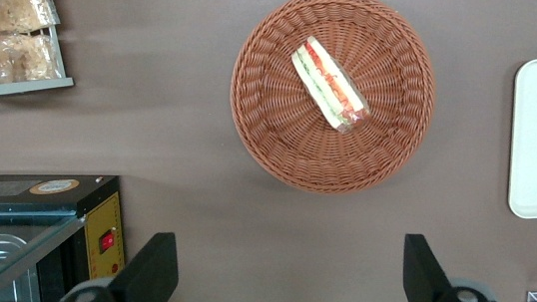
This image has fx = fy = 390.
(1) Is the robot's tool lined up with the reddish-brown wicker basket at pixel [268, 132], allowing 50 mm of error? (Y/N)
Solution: N
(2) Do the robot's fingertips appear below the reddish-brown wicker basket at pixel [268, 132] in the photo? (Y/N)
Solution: Y.
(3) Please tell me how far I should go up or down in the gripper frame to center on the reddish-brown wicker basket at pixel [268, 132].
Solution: Down by 4.5 cm.
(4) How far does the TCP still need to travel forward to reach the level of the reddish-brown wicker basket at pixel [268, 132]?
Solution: 43.5 cm.
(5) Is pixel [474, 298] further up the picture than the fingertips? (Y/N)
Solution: N.
